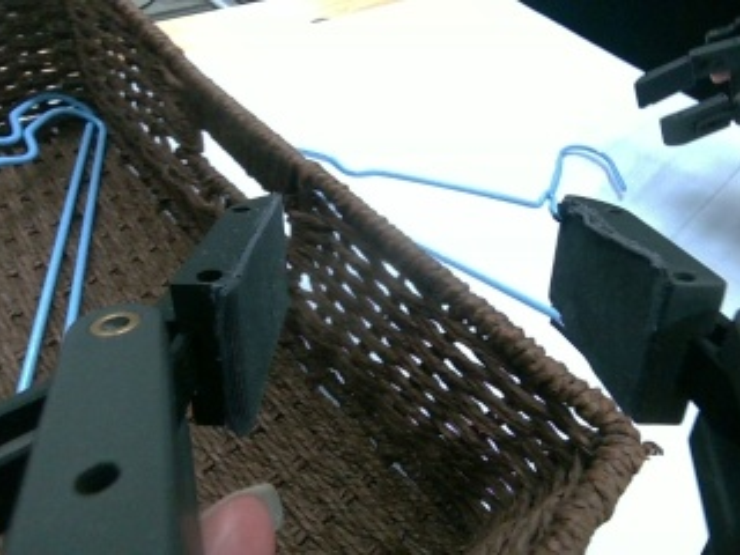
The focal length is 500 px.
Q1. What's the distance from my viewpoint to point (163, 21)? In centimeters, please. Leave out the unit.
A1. 49.3

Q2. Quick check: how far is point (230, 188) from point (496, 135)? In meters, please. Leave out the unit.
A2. 0.267

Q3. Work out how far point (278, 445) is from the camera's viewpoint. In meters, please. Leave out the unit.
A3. 0.234

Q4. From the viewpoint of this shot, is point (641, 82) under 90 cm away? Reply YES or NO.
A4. YES.

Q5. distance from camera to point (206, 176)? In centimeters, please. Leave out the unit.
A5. 26.1

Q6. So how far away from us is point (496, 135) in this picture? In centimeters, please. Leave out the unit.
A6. 43.4

